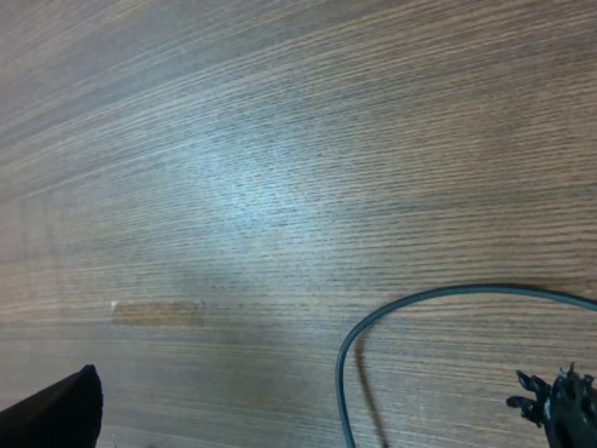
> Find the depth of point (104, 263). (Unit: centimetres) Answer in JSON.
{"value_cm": 34.1}
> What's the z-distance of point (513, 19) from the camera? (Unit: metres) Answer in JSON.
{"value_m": 0.196}
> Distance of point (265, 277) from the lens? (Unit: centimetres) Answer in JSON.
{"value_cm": 26.9}
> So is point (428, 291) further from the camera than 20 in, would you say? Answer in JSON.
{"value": false}
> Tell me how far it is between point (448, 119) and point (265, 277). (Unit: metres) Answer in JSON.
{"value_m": 0.132}
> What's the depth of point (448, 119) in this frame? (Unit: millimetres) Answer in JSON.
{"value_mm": 212}
